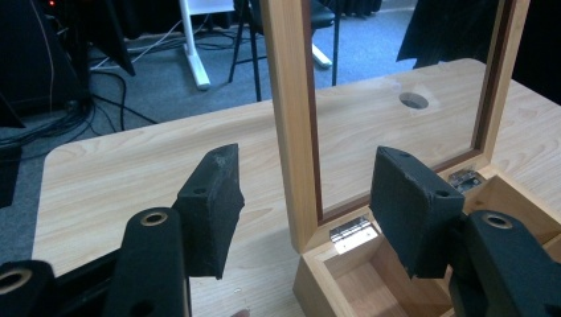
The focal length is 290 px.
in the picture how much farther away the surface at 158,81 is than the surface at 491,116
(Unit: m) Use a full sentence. Along the viewing axis, the surface at 158,81 lies beyond the surface at 491,116 by 1.27 meters.
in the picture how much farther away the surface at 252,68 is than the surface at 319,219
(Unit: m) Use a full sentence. Along the viewing axis, the surface at 252,68 lies beyond the surface at 319,219 by 1.45 meters.
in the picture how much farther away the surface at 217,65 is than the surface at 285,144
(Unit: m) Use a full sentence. Along the viewing axis, the surface at 217,65 lies beyond the surface at 285,144 by 1.50 meters.
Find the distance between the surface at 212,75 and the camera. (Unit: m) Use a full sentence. In this image, the depth of the surface at 212,75 is roughly 1.59 meters.
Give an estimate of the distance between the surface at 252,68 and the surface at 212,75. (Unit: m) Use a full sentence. The surface at 252,68 and the surface at 212,75 sit about 0.23 meters from each other.
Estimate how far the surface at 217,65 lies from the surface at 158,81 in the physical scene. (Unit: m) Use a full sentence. Between the surface at 158,81 and the surface at 217,65, the distance is 0.35 meters.
